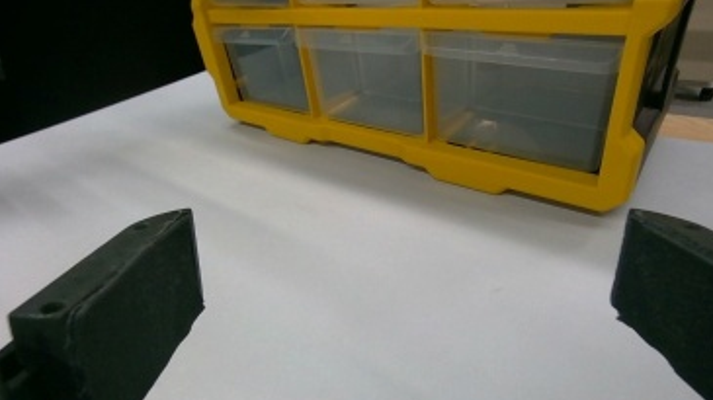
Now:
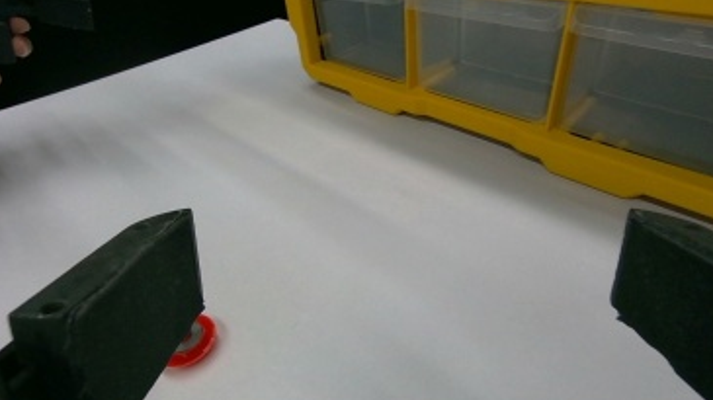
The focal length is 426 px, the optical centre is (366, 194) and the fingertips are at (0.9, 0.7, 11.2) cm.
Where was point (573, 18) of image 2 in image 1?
[424, 42]
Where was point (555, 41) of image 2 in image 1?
[418, 64]
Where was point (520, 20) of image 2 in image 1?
[386, 48]
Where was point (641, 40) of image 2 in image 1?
[475, 55]
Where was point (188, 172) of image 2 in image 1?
[109, 212]
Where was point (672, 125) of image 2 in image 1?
[522, 127]
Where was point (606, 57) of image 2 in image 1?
[475, 77]
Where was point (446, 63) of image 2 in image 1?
[348, 94]
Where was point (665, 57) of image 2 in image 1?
[501, 69]
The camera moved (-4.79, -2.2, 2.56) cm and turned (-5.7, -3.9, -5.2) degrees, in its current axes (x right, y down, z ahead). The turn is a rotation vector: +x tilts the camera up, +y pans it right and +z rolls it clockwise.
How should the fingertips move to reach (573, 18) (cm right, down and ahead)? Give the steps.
In image 1: (424, 42)
Lens distortion: small
Corrected for the turn = (424, 42) rotated by (5.7, 3.9, 5.2) degrees = (473, -2)
Shift in x = 473 - 573 = -100 px
Pixels from centre = 473 - 366 = 107 px
Depth = (focal length · move right - pixels from centre · move ahead) / shift = (426 · (-4.79) - 107 · 2.56) / (-100) = (-2040.54 - 273.92) / (-100) = -2314.46 / (-100) = 23.1 cm
Right of the camera ≈ 11.3 cm
Down from the camera ≈ -9.7 cm
Offset = (right, down, depth) - fingertips = (11.3, -9.7, 23.1) - (0.9, 0.7, 11.2) = (10.4, -10.4, 11.9) cm
Is that point where the fingertips would close? no
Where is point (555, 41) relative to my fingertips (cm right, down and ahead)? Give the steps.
In image 1: (418, 64)
Lens distortion: small
Corrected for the turn = (418, 64) rotated by (5.7, 3.9, 5.2) degrees = (464, 21)
Shift in x = 464 - 555 = -91 px
Pixels from centre = 464 - 366 = 98 px
Depth = (focal length · move right - pixels from centre · move ahead) / shift = (426 · (-4.79) - 98 · 2.56) / (-91) = (-2040.54 - 250.88) / (-91) = -2291.42 / (-91) = 25.2 cm
Right of the camera = (x - centre x) · depth / focal length = (555 - 366) · 25.2 / 426 = 11.2 cm
Down from the camera = (y - centre y) · depth / focal length = (41 - 194) · 25.2 / 426 = -9.1 cm
Offset = (right, down, depth) - fingertips = (11.2, -9.1, 25.2) - (0.9, 0.7, 11.2) = (10.3, -9.8, 14.0) cm
Is that point where the fingertips would close? no
